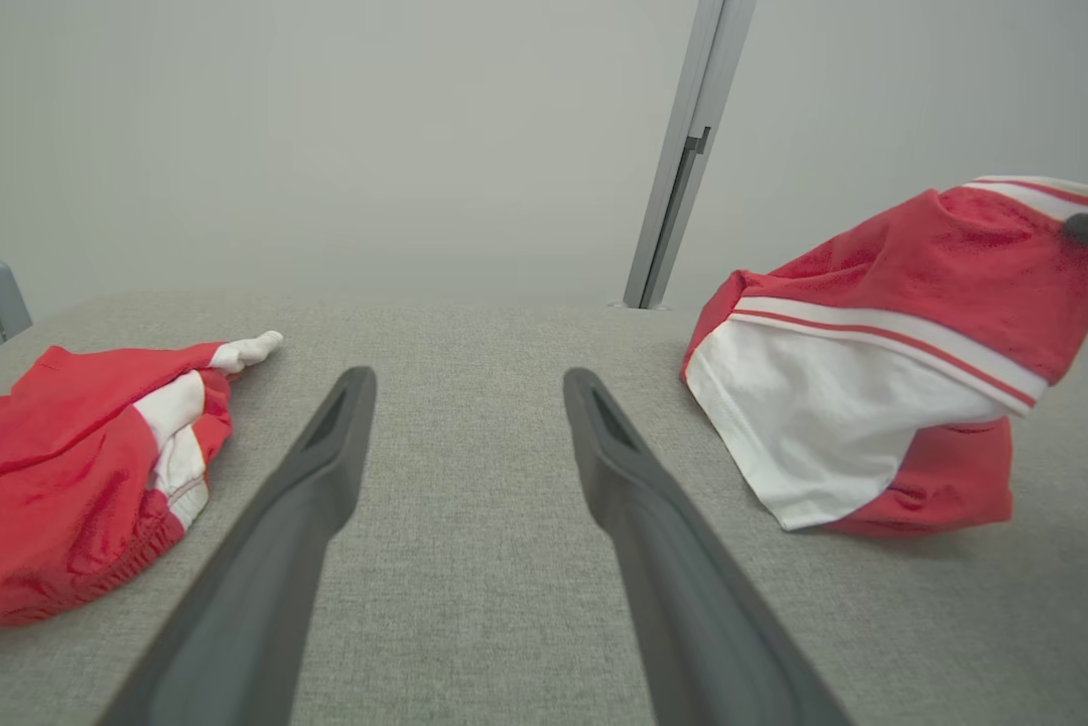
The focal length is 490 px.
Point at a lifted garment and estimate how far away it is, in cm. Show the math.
Pixel: (878, 352)
Edge pixels: (905, 202), (905, 535)
Span in pixels = 535 - 202 = 333 px
True span: about 15.7 cm
Distance = focal length * true span / span in pixels = 490 * 15.7 / 333 = 23.1 cm
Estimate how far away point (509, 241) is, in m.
0.716
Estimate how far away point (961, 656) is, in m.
0.189
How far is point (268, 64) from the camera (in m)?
0.596
